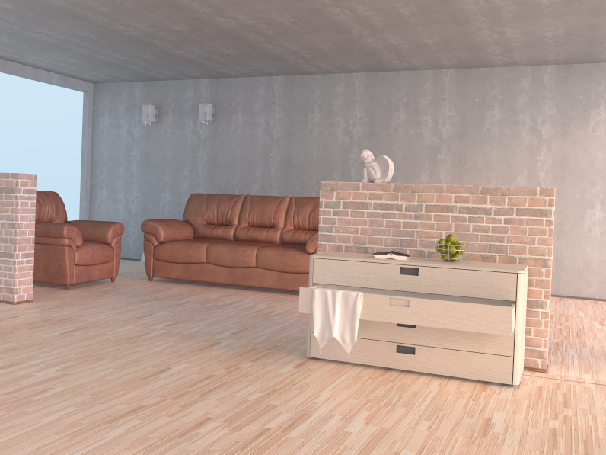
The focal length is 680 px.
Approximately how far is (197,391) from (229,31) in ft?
13.0

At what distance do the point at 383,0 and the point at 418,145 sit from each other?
2.90 meters

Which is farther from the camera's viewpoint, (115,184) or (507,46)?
(115,184)

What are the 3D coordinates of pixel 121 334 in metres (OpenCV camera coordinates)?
(-1.19, 0.71, 4.41)

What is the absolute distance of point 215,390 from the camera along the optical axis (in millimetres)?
3258

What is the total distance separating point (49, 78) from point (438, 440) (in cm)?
758

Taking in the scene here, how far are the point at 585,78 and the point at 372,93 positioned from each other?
2285mm

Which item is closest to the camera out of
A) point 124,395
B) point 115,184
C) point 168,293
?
point 124,395

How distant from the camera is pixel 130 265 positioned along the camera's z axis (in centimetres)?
860

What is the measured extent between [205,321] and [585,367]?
2.57 m

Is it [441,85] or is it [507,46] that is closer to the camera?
[507,46]

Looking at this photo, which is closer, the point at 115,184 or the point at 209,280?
the point at 209,280

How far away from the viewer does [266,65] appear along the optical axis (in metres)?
7.76

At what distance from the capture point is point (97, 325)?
4.67 m

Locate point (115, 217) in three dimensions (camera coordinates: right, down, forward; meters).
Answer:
(-2.63, -0.14, 9.37)

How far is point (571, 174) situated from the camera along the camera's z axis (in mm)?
7262

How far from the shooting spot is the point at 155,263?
711 cm

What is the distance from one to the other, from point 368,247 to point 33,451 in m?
2.44

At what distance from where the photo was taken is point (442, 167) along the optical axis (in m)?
7.74

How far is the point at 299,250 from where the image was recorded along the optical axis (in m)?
6.57

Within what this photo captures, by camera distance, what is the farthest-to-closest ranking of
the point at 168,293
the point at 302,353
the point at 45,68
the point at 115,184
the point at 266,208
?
the point at 115,184
the point at 45,68
the point at 266,208
the point at 168,293
the point at 302,353

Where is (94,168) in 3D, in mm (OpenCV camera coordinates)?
(-2978, -846, 9484)

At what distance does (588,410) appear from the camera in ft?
10.6
